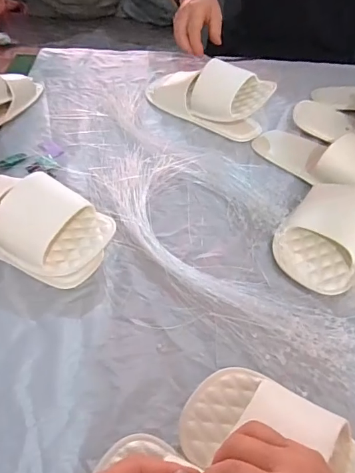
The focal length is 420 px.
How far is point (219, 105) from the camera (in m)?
0.653
